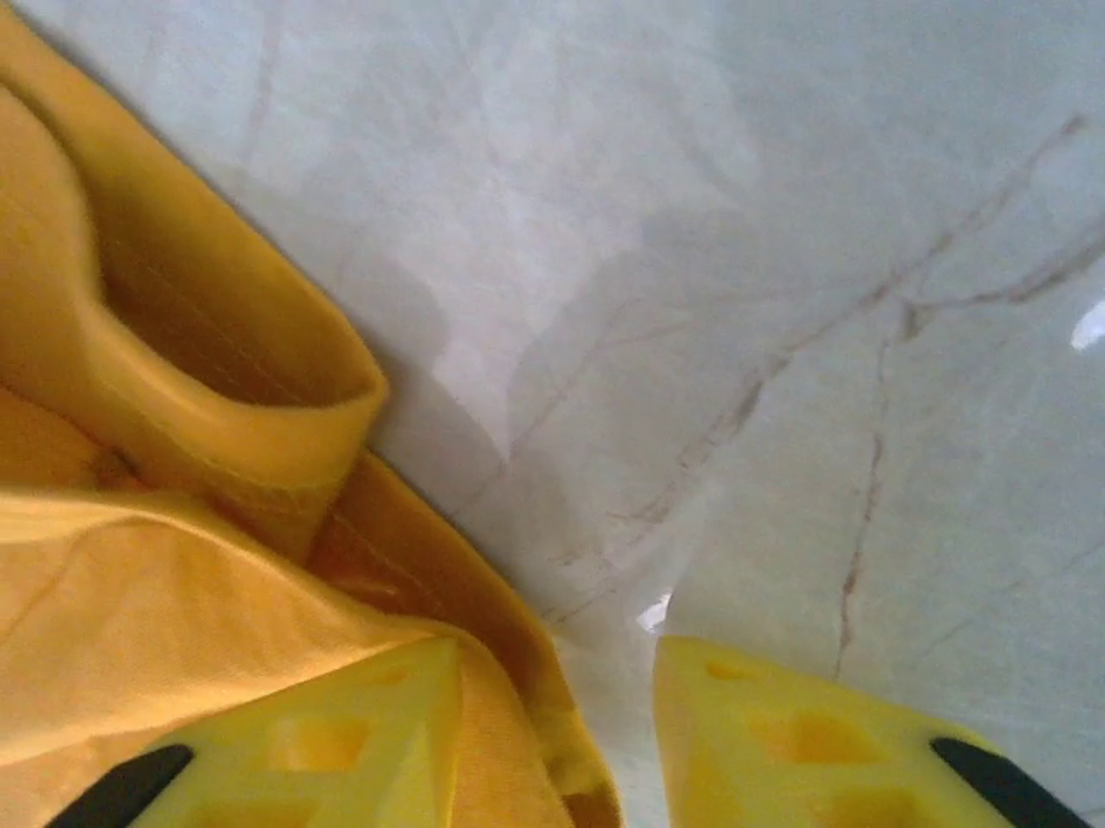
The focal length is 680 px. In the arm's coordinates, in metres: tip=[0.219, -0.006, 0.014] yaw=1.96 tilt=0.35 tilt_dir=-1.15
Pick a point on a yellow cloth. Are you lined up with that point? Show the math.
Yellow cloth: at (178, 406)
Spot straight below the gripper: (567, 644)
Offset right in the picture ~ -0.046 m
Offset up in the picture ~ 0.037 m
Picture right, in the arm's axes = (cos(yaw), sin(yaw)) = (cos(1.96), sin(1.96)) = (-0.379, 0.925)
Picture up, in the arm's axes = (-sin(yaw), cos(yaw)) = (-0.925, -0.379)
Move = offset right * picture right + offset up * picture up = -0.046 * (-0.379, 0.925) + 0.037 * (-0.925, -0.379) = (-0.017, -0.057) m
New position = tip + move = (0.219, -0.006) + (-0.017, -0.057) = (0.202, -0.063) m
Length of the move = sqrt((-0.017)**2 + (-0.057)**2) = 0.059 m
Lined up (within 0.02 m)? 0.059 >= 0.02, so no
